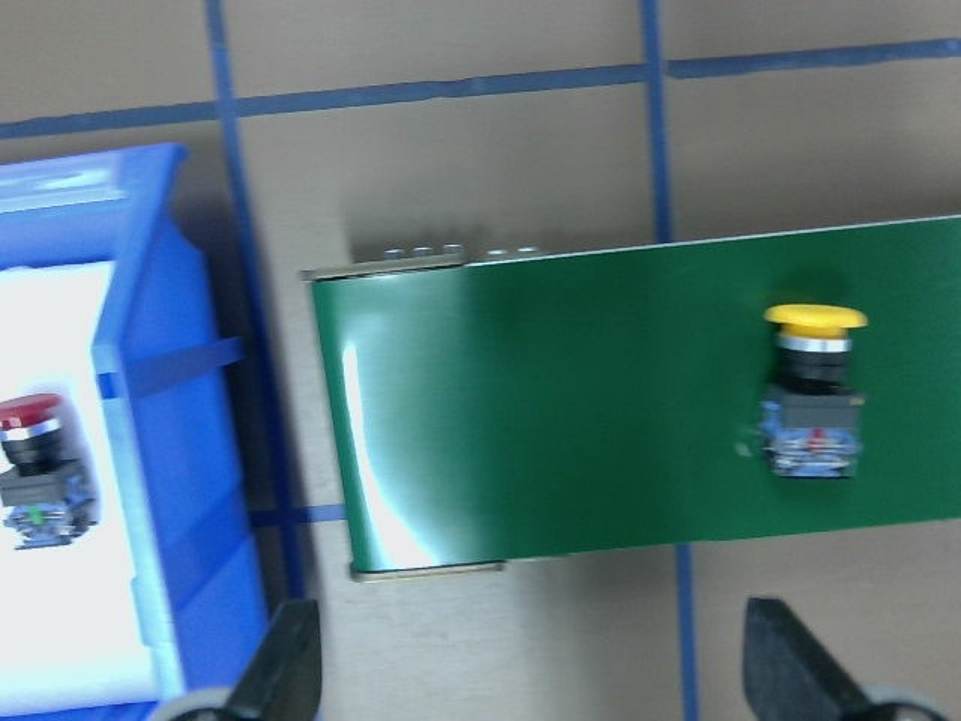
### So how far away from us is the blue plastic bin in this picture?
31.6 cm.

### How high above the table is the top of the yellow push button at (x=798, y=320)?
8.6 cm.

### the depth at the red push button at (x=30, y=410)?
35.5 cm.

